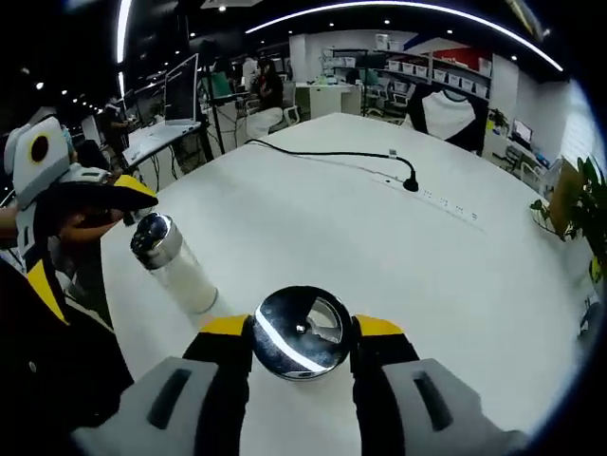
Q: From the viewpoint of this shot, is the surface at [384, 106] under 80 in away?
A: no
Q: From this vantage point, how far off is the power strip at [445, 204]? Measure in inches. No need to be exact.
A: 14 in
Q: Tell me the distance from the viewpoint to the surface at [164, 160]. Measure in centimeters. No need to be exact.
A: 153 cm
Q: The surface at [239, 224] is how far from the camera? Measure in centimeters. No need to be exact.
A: 33 cm
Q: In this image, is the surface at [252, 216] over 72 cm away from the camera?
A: no
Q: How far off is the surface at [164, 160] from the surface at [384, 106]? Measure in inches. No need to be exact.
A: 167 in
